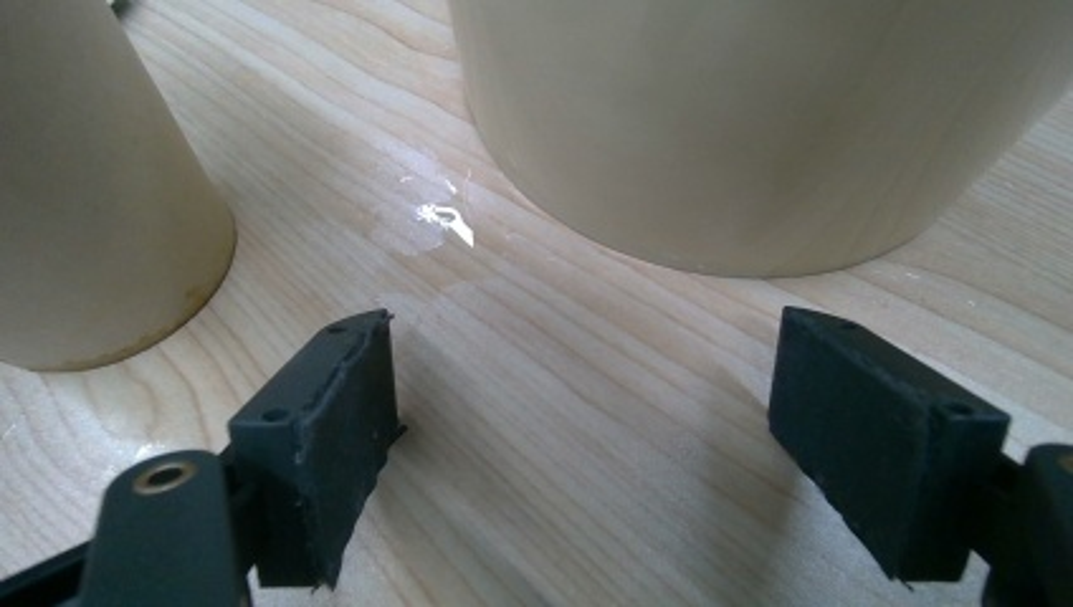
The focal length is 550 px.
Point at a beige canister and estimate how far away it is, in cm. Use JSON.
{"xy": [750, 137], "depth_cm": 8.8}
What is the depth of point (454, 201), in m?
0.132
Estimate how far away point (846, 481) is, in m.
0.071
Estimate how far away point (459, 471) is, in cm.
10.0
